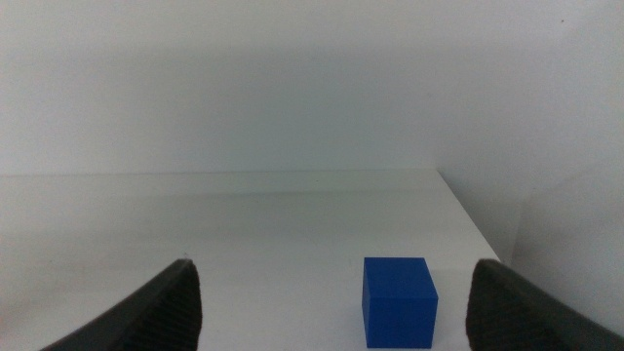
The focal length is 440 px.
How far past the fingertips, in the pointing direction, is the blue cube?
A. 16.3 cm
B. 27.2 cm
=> A
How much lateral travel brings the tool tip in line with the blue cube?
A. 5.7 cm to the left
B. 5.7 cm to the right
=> B
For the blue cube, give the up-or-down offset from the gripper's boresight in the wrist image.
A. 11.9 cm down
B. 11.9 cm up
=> A
